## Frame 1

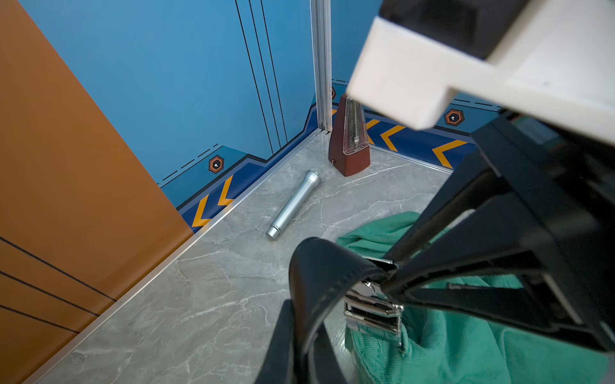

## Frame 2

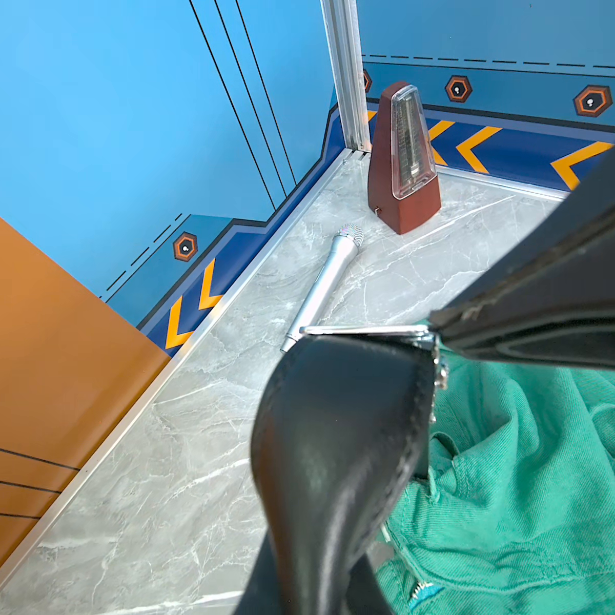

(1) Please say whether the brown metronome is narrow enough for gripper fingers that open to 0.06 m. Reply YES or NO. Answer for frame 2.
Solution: NO
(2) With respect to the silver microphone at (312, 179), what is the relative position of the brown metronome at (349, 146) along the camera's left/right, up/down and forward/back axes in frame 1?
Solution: 0.101 m to the right, 0.086 m up, 0.005 m forward
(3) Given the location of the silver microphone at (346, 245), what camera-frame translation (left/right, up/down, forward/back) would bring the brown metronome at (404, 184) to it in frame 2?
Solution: 0.091 m to the left, 0.087 m down, 0.015 m forward
